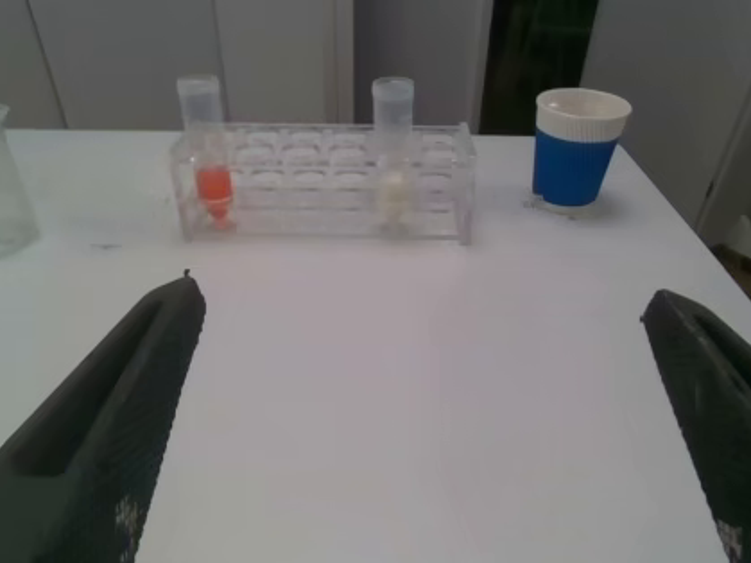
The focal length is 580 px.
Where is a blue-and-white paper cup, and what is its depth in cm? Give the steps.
Pixel: (581, 115)
Edge pixels: (578, 204), (584, 88)
Size in the image = √((584 − 578)² + (204 − 88)²) = 116 px
Actual size ≈ 10.3 cm
Depth = focal length × actual size ÷ size in the image = 580 × 10.3 ÷ 116 = 51.5 cm
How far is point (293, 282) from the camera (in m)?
0.436
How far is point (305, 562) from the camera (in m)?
0.268
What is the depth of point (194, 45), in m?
1.272
